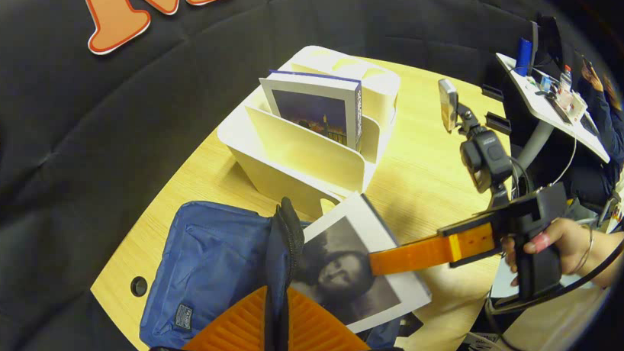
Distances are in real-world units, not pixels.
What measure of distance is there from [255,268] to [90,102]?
432mm

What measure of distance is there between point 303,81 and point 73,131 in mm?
401

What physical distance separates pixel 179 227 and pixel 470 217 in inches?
22.52

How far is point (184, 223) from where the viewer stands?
0.37 metres

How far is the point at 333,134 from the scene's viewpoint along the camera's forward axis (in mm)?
425

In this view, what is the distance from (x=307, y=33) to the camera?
847mm

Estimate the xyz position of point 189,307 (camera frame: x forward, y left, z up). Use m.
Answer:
(0.297, 0.185, -0.236)

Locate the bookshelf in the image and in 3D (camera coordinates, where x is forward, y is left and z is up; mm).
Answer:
[307, 156], at (471, 8, 41)

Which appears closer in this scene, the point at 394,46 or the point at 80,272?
the point at 80,272

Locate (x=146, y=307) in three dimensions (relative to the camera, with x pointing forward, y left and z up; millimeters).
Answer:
(282, 268, -252)

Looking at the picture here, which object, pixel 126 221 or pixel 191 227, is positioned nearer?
pixel 191 227

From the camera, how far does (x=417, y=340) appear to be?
1.018ft

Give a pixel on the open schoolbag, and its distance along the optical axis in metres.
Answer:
[208,271], 0.340 metres

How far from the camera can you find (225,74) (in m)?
0.57

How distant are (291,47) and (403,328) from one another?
3.200 ft

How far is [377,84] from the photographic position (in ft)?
1.60

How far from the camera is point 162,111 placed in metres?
0.44

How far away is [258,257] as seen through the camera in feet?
1.19

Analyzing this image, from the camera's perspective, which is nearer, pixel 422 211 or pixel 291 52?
pixel 422 211
